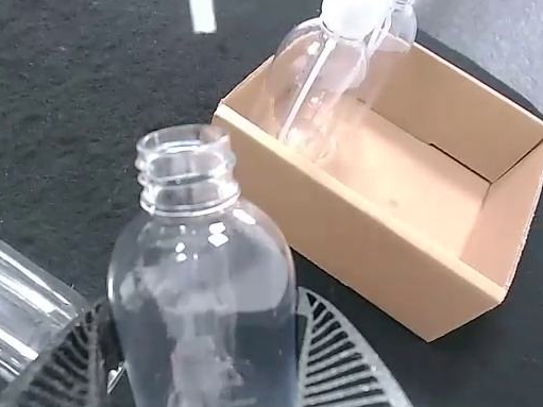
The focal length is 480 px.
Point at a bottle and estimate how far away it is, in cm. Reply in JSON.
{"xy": [320, 60], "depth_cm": 20.8}
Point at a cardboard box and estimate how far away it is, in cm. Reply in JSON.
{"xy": [417, 214], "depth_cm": 28.8}
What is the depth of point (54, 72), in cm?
28.8
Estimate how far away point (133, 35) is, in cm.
32.3
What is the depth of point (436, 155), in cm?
32.2
